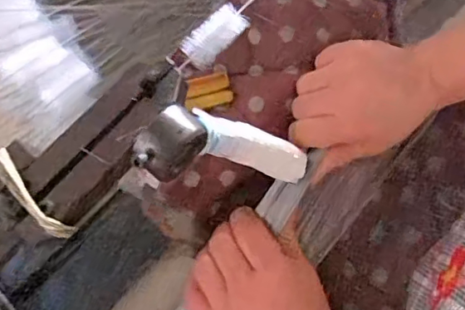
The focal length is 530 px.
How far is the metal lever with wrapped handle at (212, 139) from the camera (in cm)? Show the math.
Opposite edges: (131, 153), (307, 156)
True span ≈ 11.0 cm
Span in the image = √((307 − 131)² + (156 − 153)²) = 176 px
Depth = focal length × true span / span in the image = 530 × 11.0 / 176 = 33.1 cm
